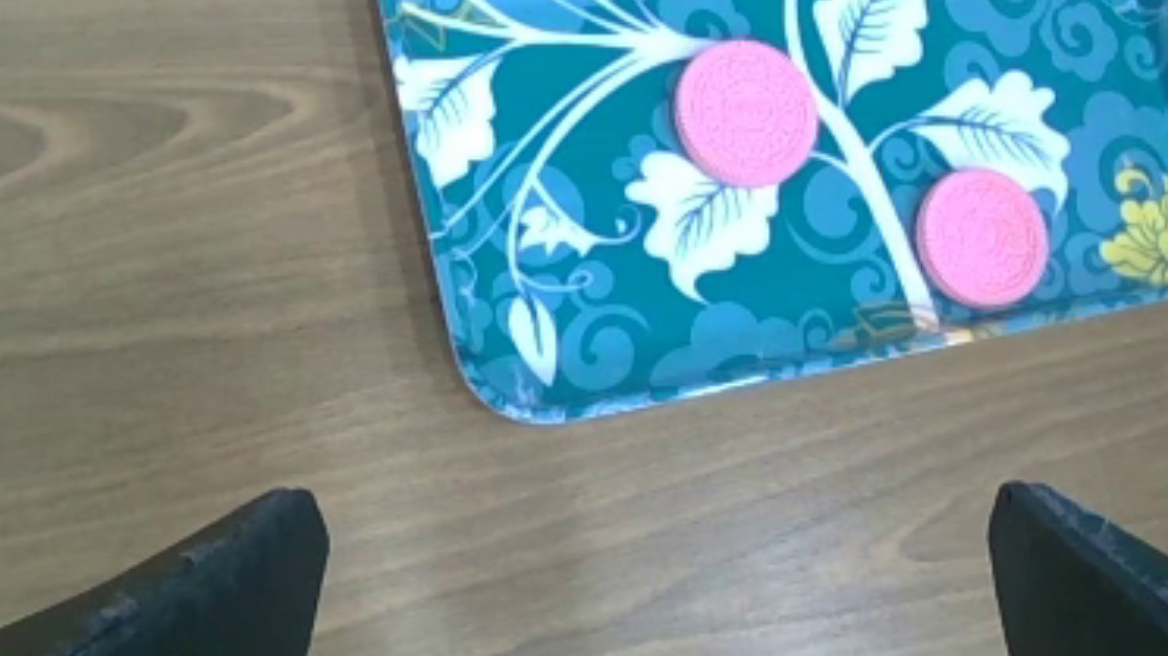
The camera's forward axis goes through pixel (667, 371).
Relative to the camera, what is the 3D location of the pink cookie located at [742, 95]? Give three values in inches along the axes x right, y up, z backward.

(0.9, 3.2, -14.2)

